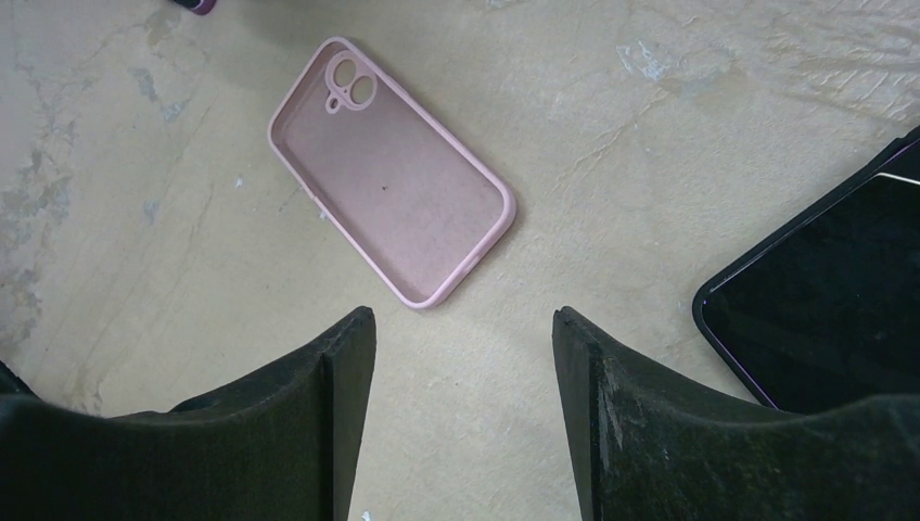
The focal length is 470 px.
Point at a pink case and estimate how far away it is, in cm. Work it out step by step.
Position in the image: (417, 203)
Edge pixels: (334, 224), (433, 118)
Size in pixels = sqrt((433 - 334)^2 + (224 - 118)^2) = 145 px
Real size: about 8.0 cm
Depth = focal length * real size / size in pixels = 470 * 8.0 / 145 = 25.9 cm
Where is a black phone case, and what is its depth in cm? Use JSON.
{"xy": [883, 160], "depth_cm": 16.2}
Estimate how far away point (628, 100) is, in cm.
20.5
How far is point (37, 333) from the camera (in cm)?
37.1
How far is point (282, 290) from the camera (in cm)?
27.6
